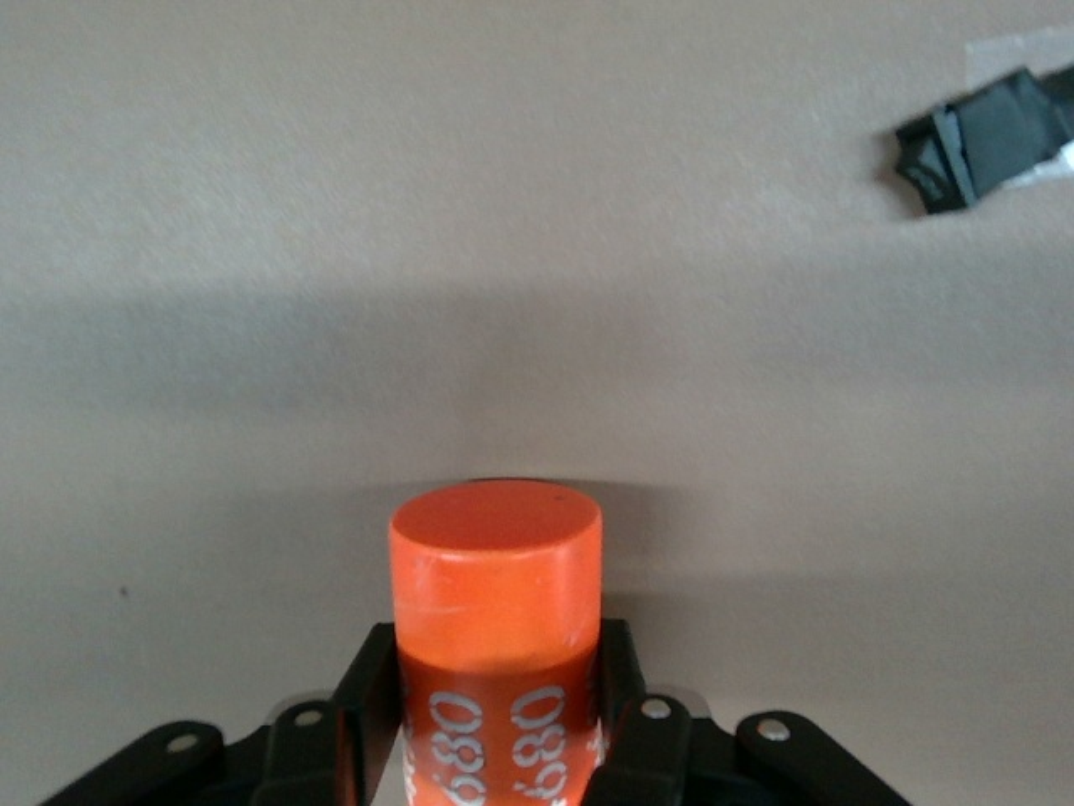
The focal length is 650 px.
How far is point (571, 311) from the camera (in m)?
0.15
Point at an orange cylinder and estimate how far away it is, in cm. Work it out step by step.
Pixel: (499, 623)
Endpoints: (397, 643), (598, 641)
Apparent size = √((598 − 397)² + (643 − 641)²) = 201 px
Real size ≈ 4.2 cm
Depth = focal length × real size ÷ apparent size = 650 × 4.2 ÷ 201 = 13.6 cm
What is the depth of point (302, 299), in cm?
15.8
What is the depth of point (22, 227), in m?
0.16
